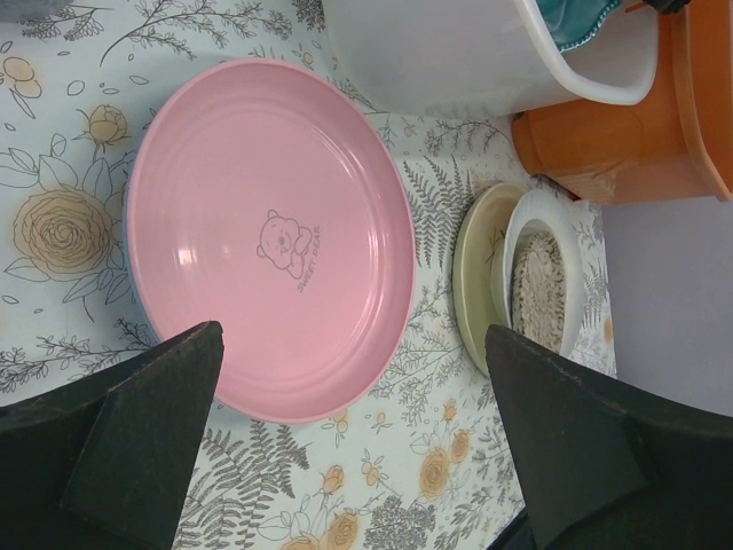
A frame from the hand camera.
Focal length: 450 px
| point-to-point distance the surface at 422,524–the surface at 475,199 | 11.6 inches |
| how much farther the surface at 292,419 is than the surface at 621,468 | 6.2 inches |
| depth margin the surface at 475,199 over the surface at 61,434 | 14.5 inches |
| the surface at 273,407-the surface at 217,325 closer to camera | the surface at 217,325 |
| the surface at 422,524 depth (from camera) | 14.5 inches |
